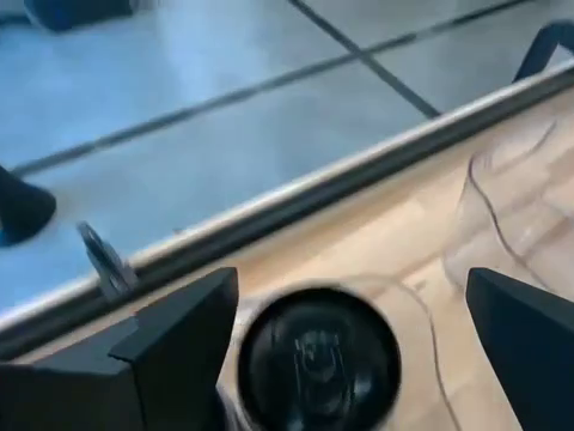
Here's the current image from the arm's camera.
Find the distance between the spot at (303, 339) and the camera. Answer: ~12.8 cm
Tell me the distance from the viewpoint to the spot at (121, 103). Answer: ~190.4 cm
Is the gap between the camera and the spot at (544, 316) smaller than 20 cm? Return a boolean. Answer: true
Is the spot at (4, 114) at less than 80 cm from the camera? Return a boolean. Answer: false
Which of the spot at (294, 275) and the spot at (50, 30) is the camera farther from? Answer: the spot at (50, 30)
need distance the spot at (303, 339) to the spot at (377, 242) Answer: ~22.5 cm
Given 15 cm, is the spot at (377, 242) nearer the camera than that? Return a boolean. Answer: false
If you stretched a string from the spot at (4, 114) straight to the spot at (50, 30), how long would it be? Answer: ~71.8 cm
